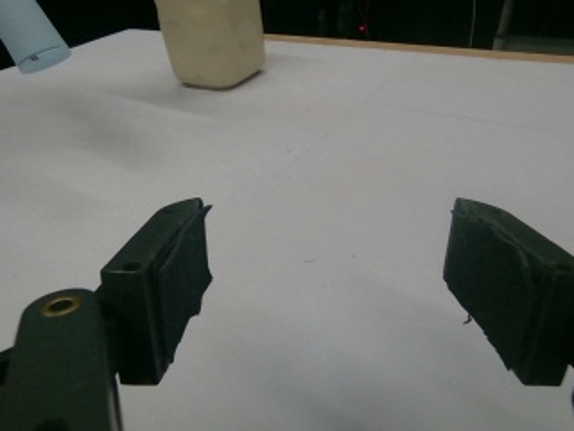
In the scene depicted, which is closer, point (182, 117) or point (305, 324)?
point (305, 324)

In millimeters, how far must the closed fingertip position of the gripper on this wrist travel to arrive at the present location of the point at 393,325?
64

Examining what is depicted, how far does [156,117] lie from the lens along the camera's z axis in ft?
1.144

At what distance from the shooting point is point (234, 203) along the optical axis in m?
0.232

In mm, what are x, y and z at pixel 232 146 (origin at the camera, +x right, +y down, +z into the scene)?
(-40, -51, 291)

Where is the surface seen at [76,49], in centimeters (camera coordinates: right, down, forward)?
(-31.7, -25.0, 59.1)

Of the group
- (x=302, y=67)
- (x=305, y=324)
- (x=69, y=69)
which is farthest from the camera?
(x=69, y=69)

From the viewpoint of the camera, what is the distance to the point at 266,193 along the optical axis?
238 millimetres

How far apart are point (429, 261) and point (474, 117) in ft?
0.531

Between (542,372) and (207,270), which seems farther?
(207,270)

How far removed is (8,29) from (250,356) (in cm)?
23.5

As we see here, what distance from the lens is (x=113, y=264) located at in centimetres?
7.1

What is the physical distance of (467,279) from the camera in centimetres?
9.1

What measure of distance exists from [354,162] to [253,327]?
137 mm

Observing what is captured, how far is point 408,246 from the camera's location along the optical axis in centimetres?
18.8

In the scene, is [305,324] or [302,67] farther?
[302,67]

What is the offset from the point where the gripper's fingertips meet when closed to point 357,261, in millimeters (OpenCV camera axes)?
(22, 15, 72)

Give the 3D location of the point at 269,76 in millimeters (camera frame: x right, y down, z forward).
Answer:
(-17, -145, 406)

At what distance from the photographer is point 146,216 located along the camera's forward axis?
0.232 metres

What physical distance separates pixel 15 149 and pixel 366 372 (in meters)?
0.332

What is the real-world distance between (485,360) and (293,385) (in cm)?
7.0

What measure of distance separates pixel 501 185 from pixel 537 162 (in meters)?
0.037

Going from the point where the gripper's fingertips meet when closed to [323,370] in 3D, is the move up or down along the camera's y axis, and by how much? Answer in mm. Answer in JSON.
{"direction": "down", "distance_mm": 50}

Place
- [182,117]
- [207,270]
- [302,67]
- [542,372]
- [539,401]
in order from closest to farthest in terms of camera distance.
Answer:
[542,372] → [207,270] → [539,401] → [182,117] → [302,67]

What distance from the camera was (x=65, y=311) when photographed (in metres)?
0.067

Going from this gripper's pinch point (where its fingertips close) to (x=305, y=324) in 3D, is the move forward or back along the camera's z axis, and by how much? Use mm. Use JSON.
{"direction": "forward", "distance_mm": 48}

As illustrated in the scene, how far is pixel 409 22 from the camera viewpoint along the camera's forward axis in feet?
5.174
